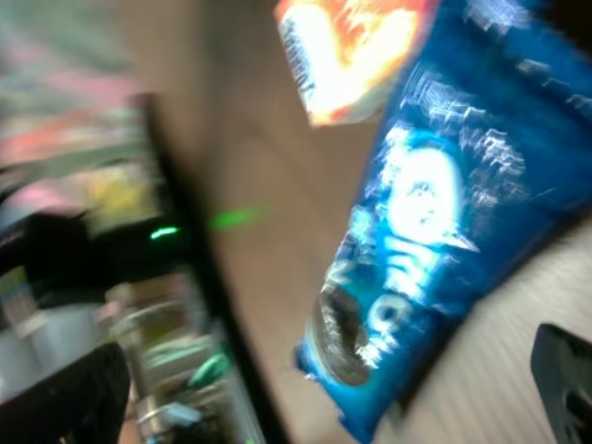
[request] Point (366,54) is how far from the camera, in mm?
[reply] 115 millimeters.
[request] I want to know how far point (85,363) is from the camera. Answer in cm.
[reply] 8.4 centimeters.
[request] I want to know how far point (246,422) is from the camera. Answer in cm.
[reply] 35.4 centimeters.
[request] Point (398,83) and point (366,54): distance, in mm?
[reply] 14 millimeters.
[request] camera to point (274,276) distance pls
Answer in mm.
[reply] 287 millimeters.
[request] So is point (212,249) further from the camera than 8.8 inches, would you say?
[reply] Yes.
